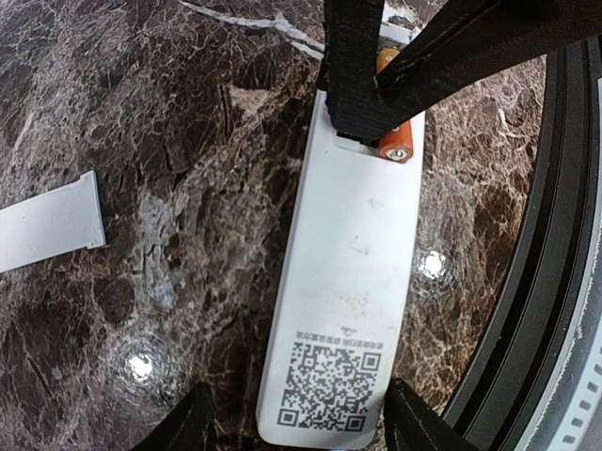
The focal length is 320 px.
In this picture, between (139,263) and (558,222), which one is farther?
(558,222)

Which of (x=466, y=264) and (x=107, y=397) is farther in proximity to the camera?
(x=466, y=264)

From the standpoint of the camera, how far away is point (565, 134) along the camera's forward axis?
133mm

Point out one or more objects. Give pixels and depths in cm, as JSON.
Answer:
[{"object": "batteries", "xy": [397, 141], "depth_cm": 8.9}, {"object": "detached white battery cover", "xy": [47, 225], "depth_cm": 9.3}, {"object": "white remote control", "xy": [354, 282], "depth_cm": 8.5}]

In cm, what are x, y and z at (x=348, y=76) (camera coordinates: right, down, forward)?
(1.3, -3.5, 6.9)

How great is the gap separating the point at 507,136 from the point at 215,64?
13.2 centimetres

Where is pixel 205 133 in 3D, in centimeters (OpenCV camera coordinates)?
(-3.0, -3.2, 10.7)

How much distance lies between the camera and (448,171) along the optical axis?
0.12m

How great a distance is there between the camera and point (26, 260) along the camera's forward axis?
0.295 ft

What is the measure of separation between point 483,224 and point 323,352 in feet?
0.28

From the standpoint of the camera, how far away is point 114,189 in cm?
10.0

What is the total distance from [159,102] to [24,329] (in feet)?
0.33

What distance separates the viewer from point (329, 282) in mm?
84

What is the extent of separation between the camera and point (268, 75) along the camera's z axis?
0.369 feet

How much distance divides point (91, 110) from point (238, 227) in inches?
2.95

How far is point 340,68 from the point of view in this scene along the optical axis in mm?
67

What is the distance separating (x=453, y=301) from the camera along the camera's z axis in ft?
0.36
